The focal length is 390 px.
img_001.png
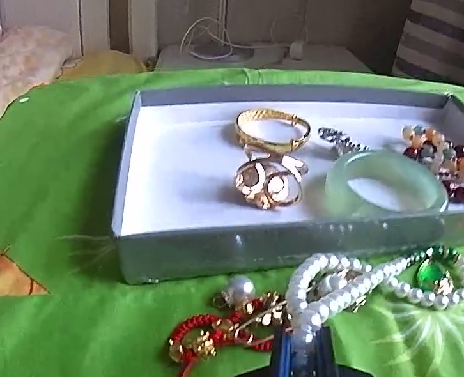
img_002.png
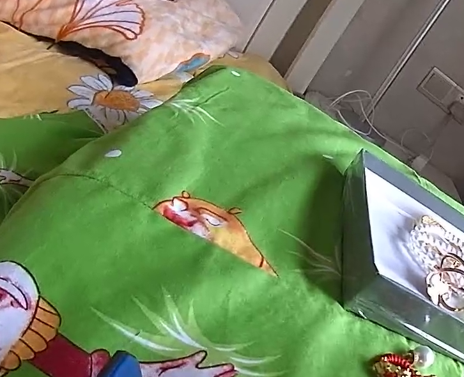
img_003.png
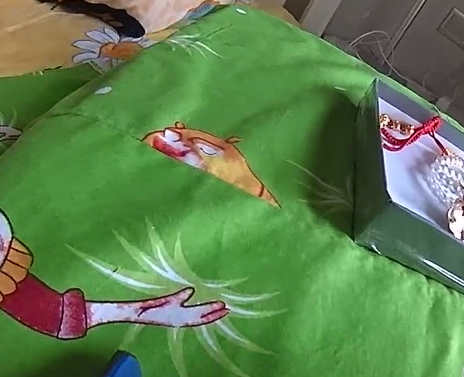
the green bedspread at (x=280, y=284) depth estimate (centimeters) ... 16
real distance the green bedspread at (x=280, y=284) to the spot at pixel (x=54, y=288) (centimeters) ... 9
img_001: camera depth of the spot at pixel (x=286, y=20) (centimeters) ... 101
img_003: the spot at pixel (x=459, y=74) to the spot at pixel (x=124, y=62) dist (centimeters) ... 101
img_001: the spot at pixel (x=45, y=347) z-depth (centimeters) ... 16
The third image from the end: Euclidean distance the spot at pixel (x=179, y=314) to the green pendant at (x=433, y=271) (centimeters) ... 13
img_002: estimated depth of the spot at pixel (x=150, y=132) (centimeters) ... 27
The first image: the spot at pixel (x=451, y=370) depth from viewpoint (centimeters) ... 14
